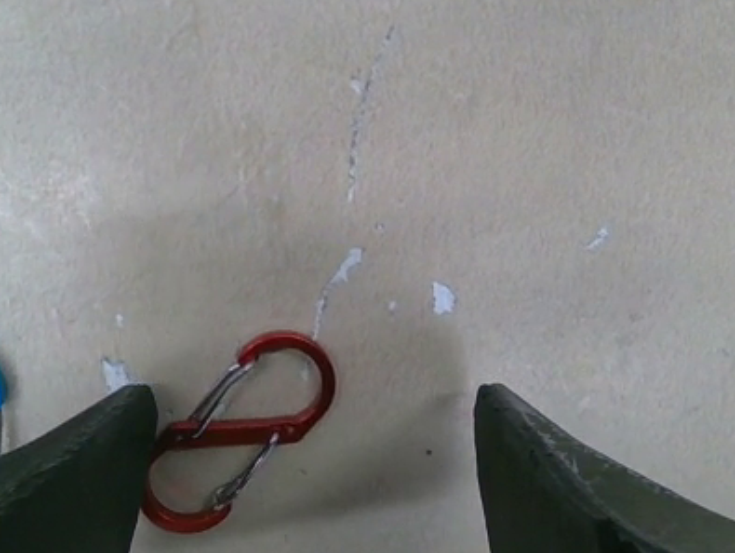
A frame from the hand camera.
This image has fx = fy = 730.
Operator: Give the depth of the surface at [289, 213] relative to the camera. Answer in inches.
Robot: 5.9 inches
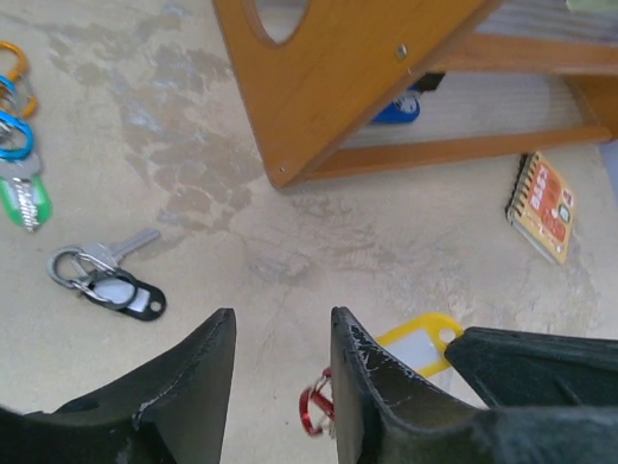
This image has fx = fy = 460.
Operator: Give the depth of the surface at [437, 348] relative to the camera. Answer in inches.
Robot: 6.8 inches
